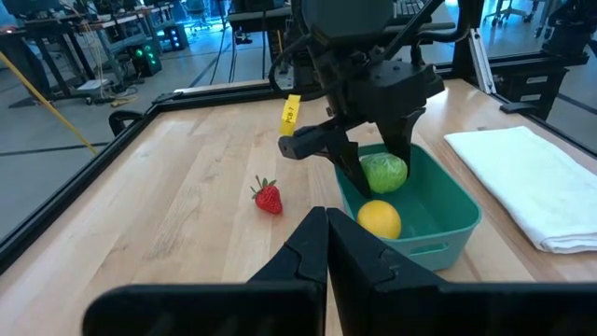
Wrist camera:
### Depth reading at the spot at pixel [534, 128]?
1.5 ft

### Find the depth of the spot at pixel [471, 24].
2.1 ft

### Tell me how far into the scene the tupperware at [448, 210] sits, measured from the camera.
1.0 ft

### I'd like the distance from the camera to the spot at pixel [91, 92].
11.9 ft

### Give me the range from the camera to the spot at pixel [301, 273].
0.2 ft

